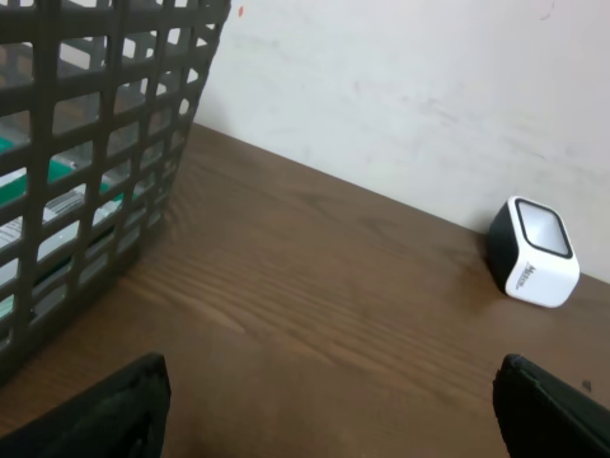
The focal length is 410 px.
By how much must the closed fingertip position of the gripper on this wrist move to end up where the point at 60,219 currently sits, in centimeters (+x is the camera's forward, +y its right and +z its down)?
(10.5, -11.9, -3.8)

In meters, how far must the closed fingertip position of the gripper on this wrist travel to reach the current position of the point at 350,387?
0.232

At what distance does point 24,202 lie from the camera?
6.56 inches

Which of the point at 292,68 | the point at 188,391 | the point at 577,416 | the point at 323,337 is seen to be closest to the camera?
the point at 577,416

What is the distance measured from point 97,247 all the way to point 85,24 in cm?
14.5

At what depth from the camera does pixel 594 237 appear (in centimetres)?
59.0

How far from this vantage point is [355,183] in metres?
0.620

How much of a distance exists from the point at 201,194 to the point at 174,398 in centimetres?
25.4

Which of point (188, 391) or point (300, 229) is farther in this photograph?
point (300, 229)

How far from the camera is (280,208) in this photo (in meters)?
0.493

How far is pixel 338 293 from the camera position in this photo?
39.6 cm

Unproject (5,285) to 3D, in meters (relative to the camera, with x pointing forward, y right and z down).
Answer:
(0.185, -0.129, 0.025)

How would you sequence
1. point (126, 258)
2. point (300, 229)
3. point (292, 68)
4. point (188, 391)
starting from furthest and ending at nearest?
1. point (292, 68)
2. point (300, 229)
3. point (126, 258)
4. point (188, 391)

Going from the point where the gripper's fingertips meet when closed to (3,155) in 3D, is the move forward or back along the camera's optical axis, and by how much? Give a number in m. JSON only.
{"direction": "forward", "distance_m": 0.050}

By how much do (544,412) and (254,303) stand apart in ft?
0.969

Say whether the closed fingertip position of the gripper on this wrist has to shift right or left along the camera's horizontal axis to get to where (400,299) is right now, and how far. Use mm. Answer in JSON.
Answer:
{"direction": "right", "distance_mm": 94}

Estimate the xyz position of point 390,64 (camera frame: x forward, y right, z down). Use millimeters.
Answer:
(536, 113, -216)

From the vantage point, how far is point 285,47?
0.552 m

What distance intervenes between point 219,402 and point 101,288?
0.119 metres

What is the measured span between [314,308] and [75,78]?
263mm

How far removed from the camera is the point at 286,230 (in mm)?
459

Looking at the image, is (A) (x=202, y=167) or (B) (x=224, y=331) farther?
(A) (x=202, y=167)

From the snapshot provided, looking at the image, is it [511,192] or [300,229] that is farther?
[511,192]

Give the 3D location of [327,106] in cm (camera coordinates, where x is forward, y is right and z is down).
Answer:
(57.5, 3.2, -17.1)

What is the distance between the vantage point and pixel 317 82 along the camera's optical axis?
56.3 centimetres

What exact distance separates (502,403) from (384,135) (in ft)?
1.718

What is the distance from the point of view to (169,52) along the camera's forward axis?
0.720 ft
